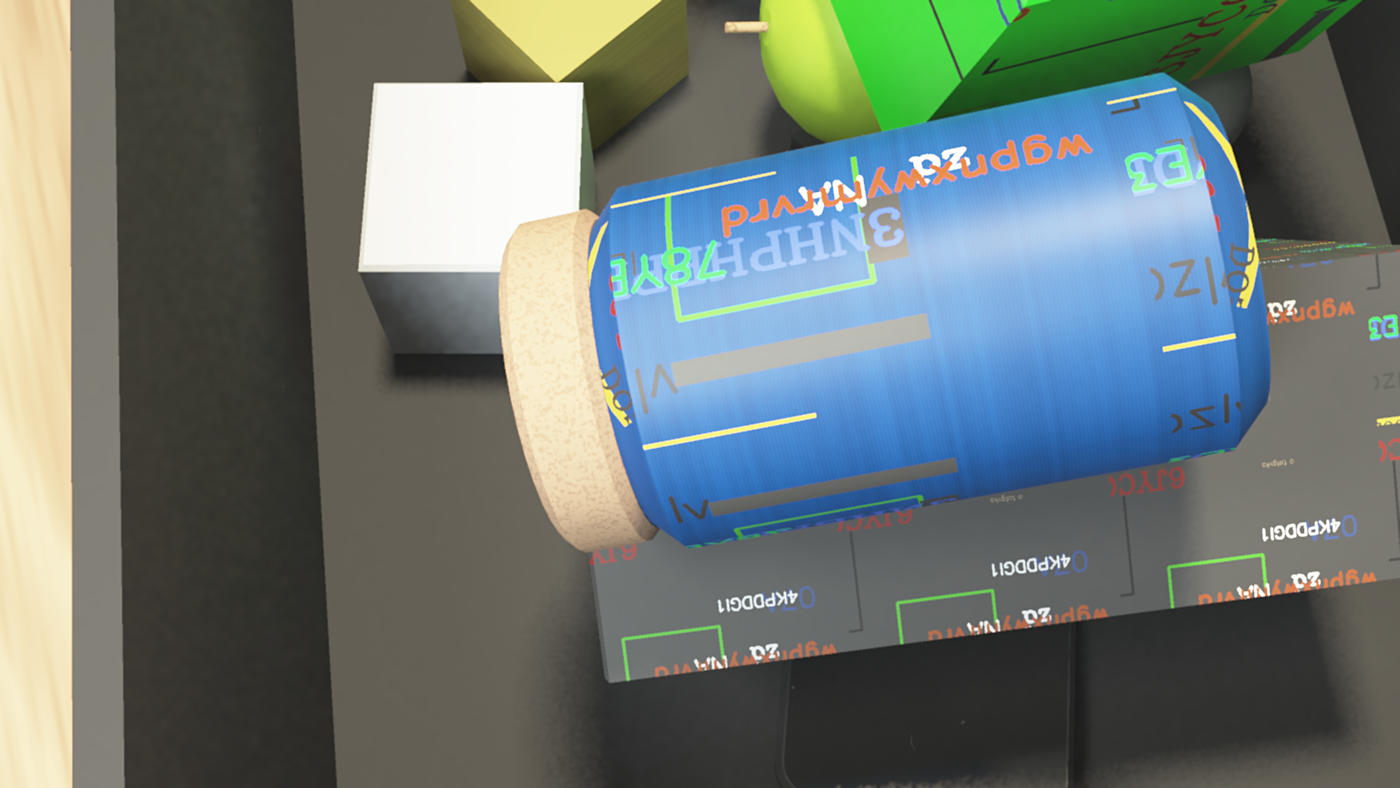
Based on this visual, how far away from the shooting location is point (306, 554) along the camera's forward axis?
432 millimetres

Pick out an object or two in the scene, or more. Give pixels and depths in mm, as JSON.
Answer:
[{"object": "cube", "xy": [462, 200], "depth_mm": 434}]

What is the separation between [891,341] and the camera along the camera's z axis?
11.02 inches

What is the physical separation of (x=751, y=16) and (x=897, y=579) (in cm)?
21.3

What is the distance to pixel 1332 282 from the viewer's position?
354mm

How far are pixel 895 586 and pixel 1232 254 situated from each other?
0.11m

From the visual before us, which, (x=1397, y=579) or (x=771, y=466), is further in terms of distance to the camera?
(x=1397, y=579)

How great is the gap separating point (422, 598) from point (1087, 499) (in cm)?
17.5

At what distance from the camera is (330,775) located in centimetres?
42.7

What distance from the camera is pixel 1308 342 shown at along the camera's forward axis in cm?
35.5

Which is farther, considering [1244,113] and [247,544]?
[1244,113]

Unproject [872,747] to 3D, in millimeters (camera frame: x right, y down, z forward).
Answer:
(40, 82, 424)

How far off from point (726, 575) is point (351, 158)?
7.91 inches

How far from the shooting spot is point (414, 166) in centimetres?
43.8

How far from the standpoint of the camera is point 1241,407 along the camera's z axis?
0.929 feet

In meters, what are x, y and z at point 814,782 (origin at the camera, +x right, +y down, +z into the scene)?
(0.026, 0.089, 0.421)

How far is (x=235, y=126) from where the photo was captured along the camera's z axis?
0.41 m

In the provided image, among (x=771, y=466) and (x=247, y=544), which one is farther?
(x=247, y=544)
